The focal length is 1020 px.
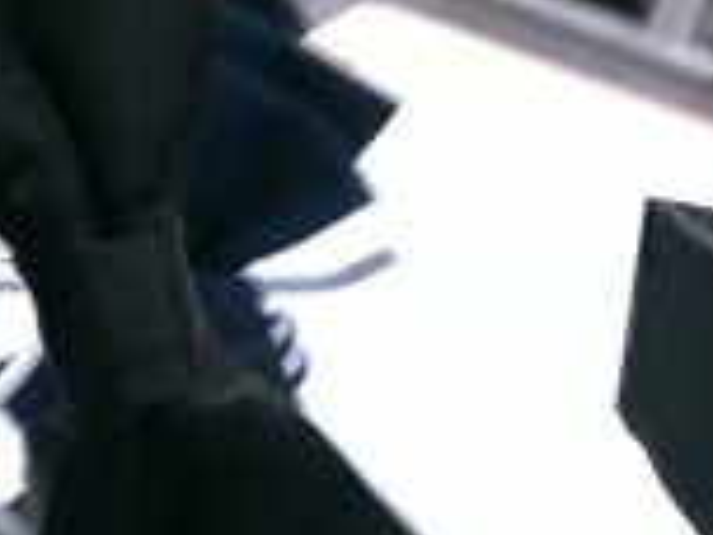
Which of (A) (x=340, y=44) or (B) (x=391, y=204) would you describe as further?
(A) (x=340, y=44)

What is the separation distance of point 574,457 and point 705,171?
276 millimetres

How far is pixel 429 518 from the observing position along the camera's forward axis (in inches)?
15.91

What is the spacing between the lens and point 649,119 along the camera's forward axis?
0.692 metres

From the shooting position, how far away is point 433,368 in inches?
18.35

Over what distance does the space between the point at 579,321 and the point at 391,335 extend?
93 mm

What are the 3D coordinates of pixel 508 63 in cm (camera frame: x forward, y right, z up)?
(72.9, 10.4, 14.3)

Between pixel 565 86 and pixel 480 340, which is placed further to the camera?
pixel 565 86

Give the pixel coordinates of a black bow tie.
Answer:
[82,124]

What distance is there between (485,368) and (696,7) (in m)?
1.802

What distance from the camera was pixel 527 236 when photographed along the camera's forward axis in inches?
21.69

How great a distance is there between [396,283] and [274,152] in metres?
0.349

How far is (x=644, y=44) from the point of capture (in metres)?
2.140

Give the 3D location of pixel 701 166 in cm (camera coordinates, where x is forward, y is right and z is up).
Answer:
(65.0, 20.5, 6.2)

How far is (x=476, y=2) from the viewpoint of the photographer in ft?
7.456

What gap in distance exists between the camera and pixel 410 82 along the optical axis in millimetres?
660

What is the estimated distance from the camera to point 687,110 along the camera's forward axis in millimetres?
2009

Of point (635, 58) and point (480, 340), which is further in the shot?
point (635, 58)
